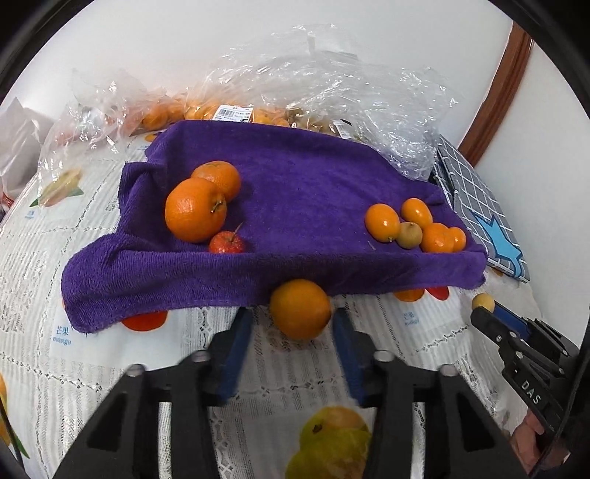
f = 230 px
How much larger is the depth of point [268, 235] than that of point [373, 363]? Give it in inches. Just the number.

3.9

how far away is point [217, 288] from the camera in this shot
Give it in inches. Just the number.

4.5

6 in — is point [273, 101] closer than that to the camera? Yes or no?

No

